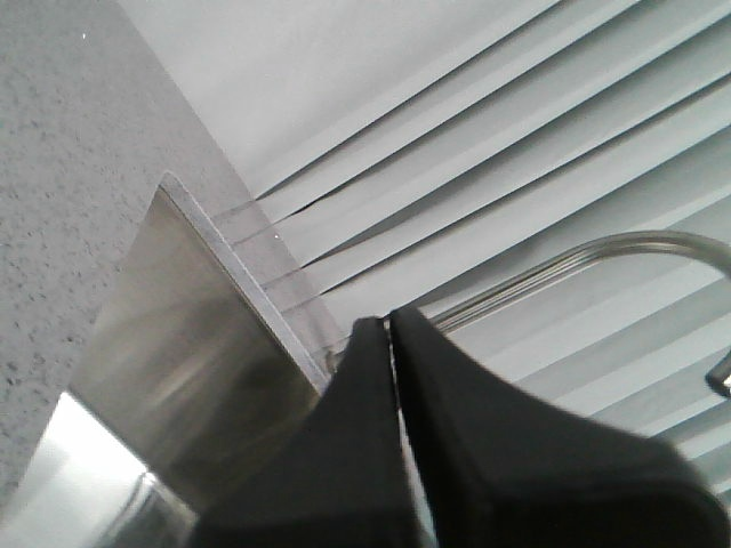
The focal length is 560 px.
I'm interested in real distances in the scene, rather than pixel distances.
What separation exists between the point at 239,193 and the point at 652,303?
57.0 cm

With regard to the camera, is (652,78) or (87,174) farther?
(652,78)

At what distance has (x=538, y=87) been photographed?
63.8 cm

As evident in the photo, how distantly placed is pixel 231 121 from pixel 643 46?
461 mm

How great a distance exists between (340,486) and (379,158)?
618 millimetres

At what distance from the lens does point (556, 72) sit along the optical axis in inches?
24.89

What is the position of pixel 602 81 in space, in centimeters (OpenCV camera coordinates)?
(27.9, -18.9, 63.3)

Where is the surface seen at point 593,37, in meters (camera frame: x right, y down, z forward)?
(0.262, -0.232, 0.617)

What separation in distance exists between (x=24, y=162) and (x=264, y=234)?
1.194ft

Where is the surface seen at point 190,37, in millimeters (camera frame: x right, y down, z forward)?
(-168, -221, 588)

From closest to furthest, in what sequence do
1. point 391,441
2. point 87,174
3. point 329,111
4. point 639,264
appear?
point 391,441 < point 87,174 < point 329,111 < point 639,264

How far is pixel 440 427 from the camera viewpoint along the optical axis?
0.070 m

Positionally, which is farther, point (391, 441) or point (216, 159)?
point (216, 159)

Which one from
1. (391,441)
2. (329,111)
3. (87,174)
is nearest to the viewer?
(391,441)

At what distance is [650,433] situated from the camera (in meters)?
0.842

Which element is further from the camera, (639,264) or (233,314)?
(639,264)

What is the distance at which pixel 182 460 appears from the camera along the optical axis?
0.548m

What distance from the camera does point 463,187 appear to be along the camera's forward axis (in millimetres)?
681

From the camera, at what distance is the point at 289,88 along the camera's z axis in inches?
24.46

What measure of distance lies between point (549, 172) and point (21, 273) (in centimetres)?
59.5

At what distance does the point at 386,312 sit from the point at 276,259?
0.193 meters

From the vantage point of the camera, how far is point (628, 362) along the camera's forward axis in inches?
32.26

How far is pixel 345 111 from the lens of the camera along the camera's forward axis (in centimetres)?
63.8
